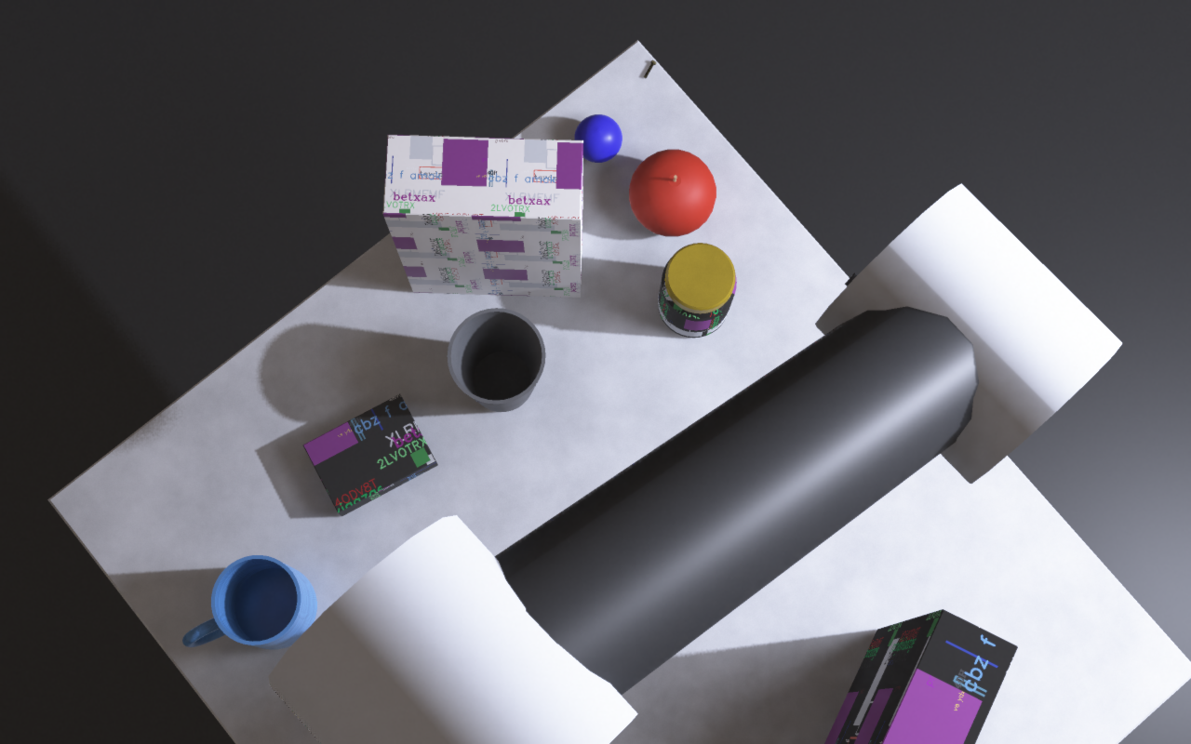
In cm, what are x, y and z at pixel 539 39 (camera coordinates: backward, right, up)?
(-232.4, -7.8, 46.3)

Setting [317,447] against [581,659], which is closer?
[581,659]

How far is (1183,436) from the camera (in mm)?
2217

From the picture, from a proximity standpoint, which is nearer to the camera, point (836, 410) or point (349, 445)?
point (836, 410)

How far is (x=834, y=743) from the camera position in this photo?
4.417 feet

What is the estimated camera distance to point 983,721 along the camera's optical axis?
1.145 metres

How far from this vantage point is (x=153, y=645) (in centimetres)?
214.8

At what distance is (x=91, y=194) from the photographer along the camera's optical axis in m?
2.271

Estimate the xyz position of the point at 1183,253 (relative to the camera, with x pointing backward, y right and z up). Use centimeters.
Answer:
(-226.9, 79.9, 16.1)

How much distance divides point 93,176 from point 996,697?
1448 mm

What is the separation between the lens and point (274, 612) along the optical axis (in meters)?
1.412

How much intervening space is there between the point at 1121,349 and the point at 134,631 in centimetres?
135.4

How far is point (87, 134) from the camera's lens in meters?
2.289

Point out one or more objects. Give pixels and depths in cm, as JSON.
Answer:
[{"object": "mug", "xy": [258, 605], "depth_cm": 141.3}, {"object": "cup", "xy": [497, 358], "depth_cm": 145.9}]

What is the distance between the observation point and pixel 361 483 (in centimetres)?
141.2

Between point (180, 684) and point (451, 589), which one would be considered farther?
point (180, 684)

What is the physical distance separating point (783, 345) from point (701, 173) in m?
0.169

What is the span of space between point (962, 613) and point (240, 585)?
613 mm
